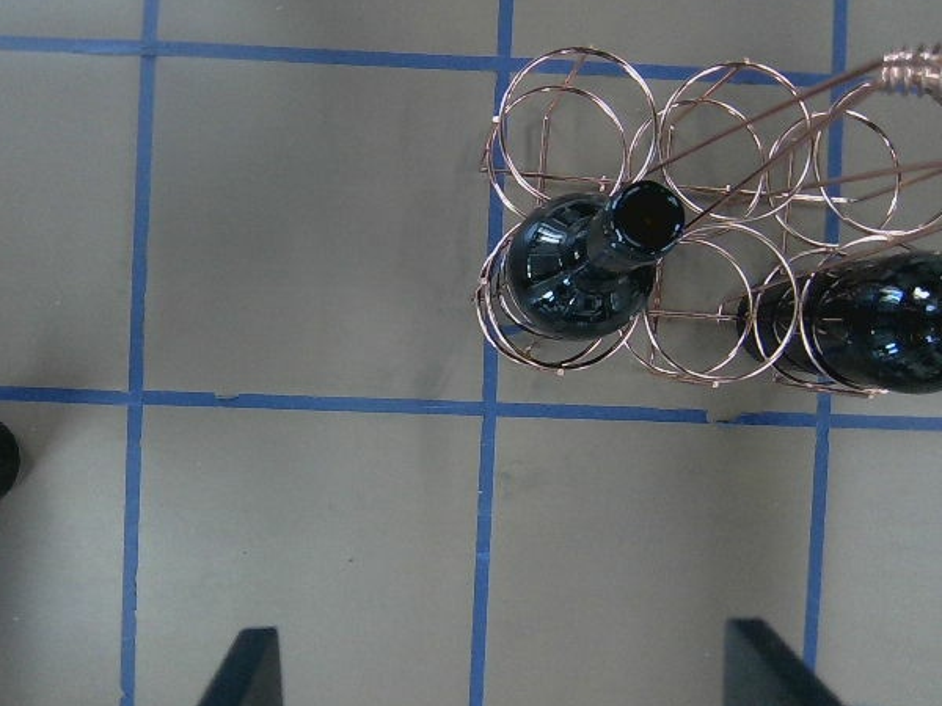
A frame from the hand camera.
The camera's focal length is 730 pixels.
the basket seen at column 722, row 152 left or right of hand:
right
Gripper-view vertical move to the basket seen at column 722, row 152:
up
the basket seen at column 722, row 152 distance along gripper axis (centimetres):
36.4
